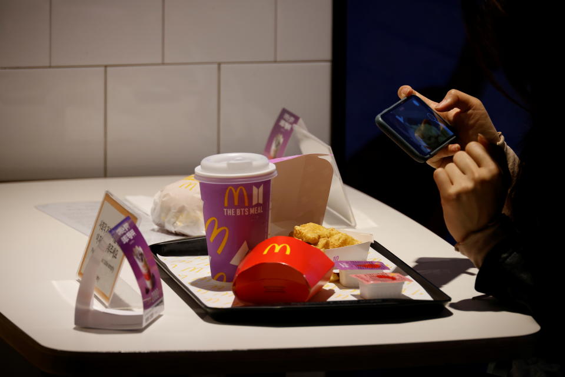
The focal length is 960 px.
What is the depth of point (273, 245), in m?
1.09
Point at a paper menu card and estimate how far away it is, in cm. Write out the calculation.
Pixel: (112, 250)
Endpoints: (100, 298), (112, 194)
Size in the image = √((112 - 100)² + (298 - 194)²) = 105 px
Physical size ≈ 11.7 cm
Depth = focal length · physical size / size in the image = 960 · 11.7 / 105 = 107.0 cm
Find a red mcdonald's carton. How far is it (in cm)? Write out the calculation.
Pixel: (281, 272)
Endpoints: (234, 280), (333, 263)
Size in the image = √((333 - 234)² + (280 - 263)²) = 100 px
Physical size ≈ 11.1 cm
Depth = focal length · physical size / size in the image = 960 · 11.1 / 100 = 106.6 cm
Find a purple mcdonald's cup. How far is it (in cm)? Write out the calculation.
Pixel: (234, 207)
Endpoints: (226, 280), (240, 153)
Size in the image = √((240 - 226)² + (280 - 153)²) = 128 px
Physical size ≈ 15.0 cm
Depth = focal length · physical size / size in the image = 960 · 15.0 / 128 = 112.5 cm
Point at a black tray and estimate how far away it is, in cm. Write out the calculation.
Pixel: (309, 307)
Endpoints: (161, 269), (448, 311)
Size in the image = √((448 - 161)² + (311 - 269)²) = 290 px
Physical size ≈ 31.9 cm
Depth = focal length · physical size / size in the image = 960 · 31.9 / 290 = 105.6 cm
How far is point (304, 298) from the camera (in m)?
1.06
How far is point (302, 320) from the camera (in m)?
1.05
